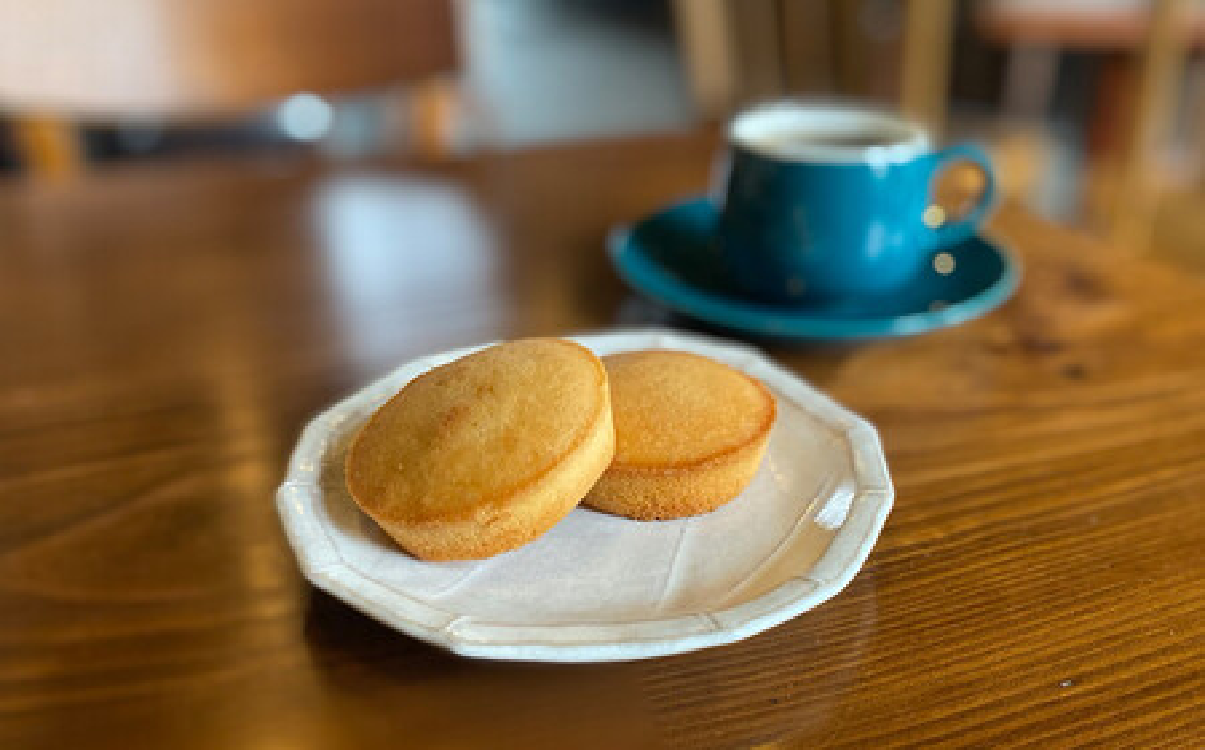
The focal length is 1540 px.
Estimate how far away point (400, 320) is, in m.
0.567
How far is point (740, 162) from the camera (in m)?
0.554
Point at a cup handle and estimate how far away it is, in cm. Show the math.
Location: (976, 212)
Edge pixels: (949, 245), (970, 145)
Apparent span = sqrt((970 - 949)**2 + (245 - 145)**2) = 102 px
True span ~ 3.7 cm
Distance from the camera = focal length * true span / apparent span = 1540 * 3.7 / 102 = 55.9 cm
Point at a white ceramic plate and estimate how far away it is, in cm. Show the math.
Location: (603, 550)
Edge pixels: (303, 566), (887, 512)
Apparent span = sqrt((887 - 303)**2 + (566 - 512)**2) = 586 px
True span ~ 15.4 cm
Distance from the camera = focal length * true span / apparent span = 1540 * 15.4 / 586 = 40.5 cm
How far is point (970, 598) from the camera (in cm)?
41.8
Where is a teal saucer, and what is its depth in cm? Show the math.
Location: (708, 295)
Edge pixels: (611, 258), (1002, 301)
Apparent span = sqrt((1002 - 611)**2 + (301 - 258)**2) = 393 px
True span ~ 14.5 cm
Distance from the camera = focal length * true span / apparent span = 1540 * 14.5 / 393 = 56.8 cm
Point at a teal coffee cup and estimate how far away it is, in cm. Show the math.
Location: (836, 202)
Edge pixels: (721, 212), (994, 191)
Apparent span = sqrt((994 - 721)**2 + (212 - 191)**2) = 274 px
True span ~ 9.7 cm
Distance from the camera = focal length * true span / apparent span = 1540 * 9.7 / 274 = 54.5 cm
